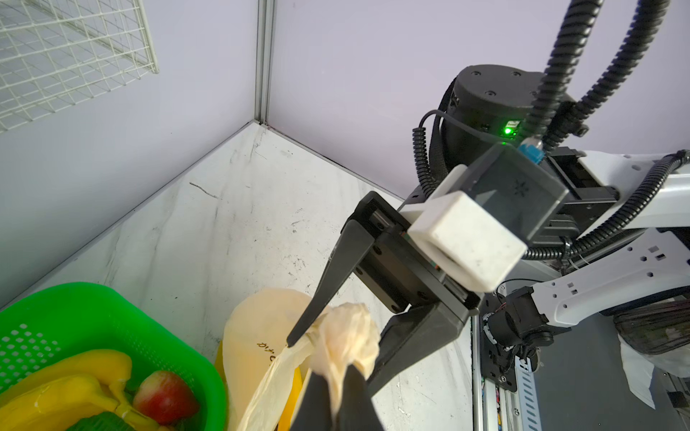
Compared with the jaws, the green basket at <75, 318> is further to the left in the image.
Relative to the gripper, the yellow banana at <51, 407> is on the left.
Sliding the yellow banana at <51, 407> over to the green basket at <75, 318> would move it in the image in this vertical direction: up.
